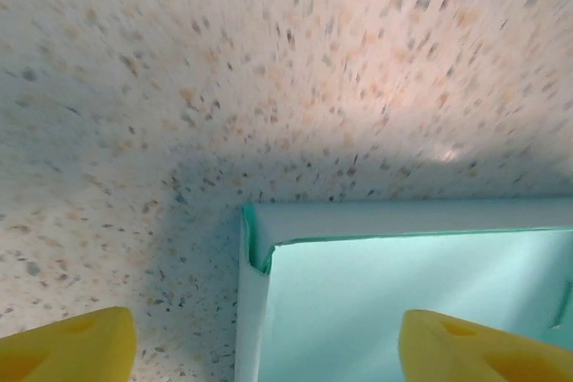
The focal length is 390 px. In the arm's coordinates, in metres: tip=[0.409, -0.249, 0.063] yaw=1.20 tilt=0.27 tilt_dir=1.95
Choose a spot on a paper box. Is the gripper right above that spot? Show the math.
Paper box: pixel (333, 273)
Where the gripper would land: (240, 244)
Error right in the picture ≈ 0.036 m
Error up in the picture ≈ -0.015 m
Picture right, in the arm's axes = (cos(yaw), sin(yaw)) = (cos(1.20), sin(1.20)) = (0.362, 0.932)
Picture up, in the arm's axes = (-sin(yaw), cos(yaw)) = (-0.932, 0.362)
Move = error right × picture right + error up × picture up = 0.036 × (0.362, 0.932) + (-0.015) × (-0.932, 0.362) = (0.027, 0.028) m
Target = tip + move = (0.409, -0.249) + (0.027, 0.028) = (0.436, -0.221) m
Length of the move = √(0.027² + 0.028²) = 0.039 m
Lined up (within 0.02 m)? 0.039 ≥ 0.02, so no
